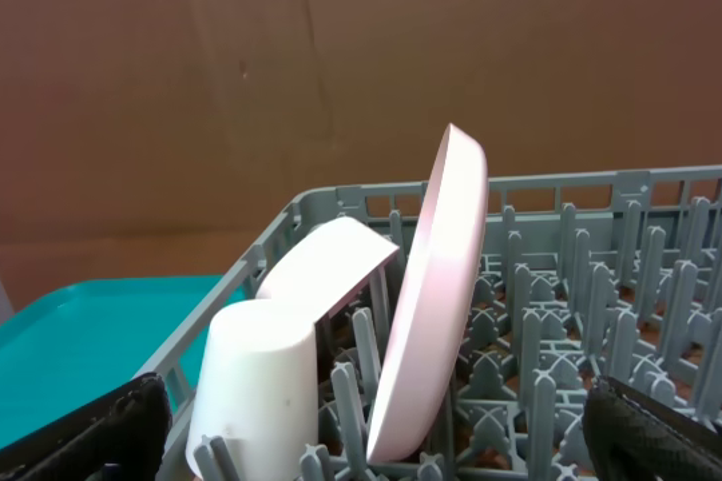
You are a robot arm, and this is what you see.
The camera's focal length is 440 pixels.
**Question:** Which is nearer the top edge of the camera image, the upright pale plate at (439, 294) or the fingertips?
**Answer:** The upright pale plate at (439, 294) is closer to the top edge than the fingertips.

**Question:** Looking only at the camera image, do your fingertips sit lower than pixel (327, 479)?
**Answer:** Nope.

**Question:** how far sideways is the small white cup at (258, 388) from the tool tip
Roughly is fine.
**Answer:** Maybe 2 in to the left.

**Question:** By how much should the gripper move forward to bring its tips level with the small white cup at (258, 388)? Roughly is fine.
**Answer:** Around 4 in to go.

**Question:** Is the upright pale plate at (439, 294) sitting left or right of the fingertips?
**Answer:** Right, as far as I can tell.

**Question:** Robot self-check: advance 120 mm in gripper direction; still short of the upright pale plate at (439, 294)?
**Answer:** Nope

